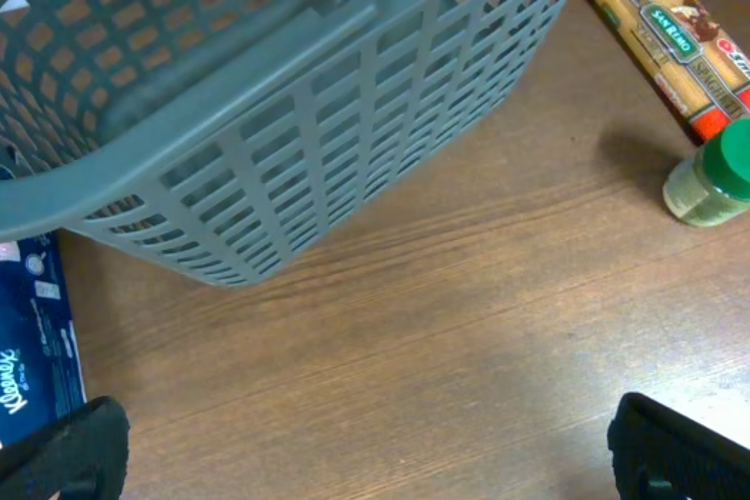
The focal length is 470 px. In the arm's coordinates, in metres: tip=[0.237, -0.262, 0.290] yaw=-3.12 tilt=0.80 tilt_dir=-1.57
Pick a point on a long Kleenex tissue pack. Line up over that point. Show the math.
Long Kleenex tissue pack: pixel (6, 347)
Going straight down, the gripper lands at: (374, 424)
Offset right in the image ~ -0.270 m
Offset up in the image ~ 0.049 m
Image right, in the arm's axes = (cos(yaw), sin(yaw)) = (cos(-3.12), sin(-3.12)) = (-1.000, -0.022)
Image up, in the arm's axes = (-sin(yaw), cos(yaw)) = (0.022, -1.000)
Move = offset right * image right + offset up * image up = -0.270 * (-1.000, -0.022) + 0.049 * (0.022, -1.000) = (0.271, -0.043) m
New position = tip + move = (0.237, -0.262) + (0.271, -0.043) = (0.508, -0.305) m
Distance to move = sqrt(0.271**2 + (-0.043)**2) = 0.274 m
Already lined up (within 0.02 m)? 0.274 >= 0.02, so no
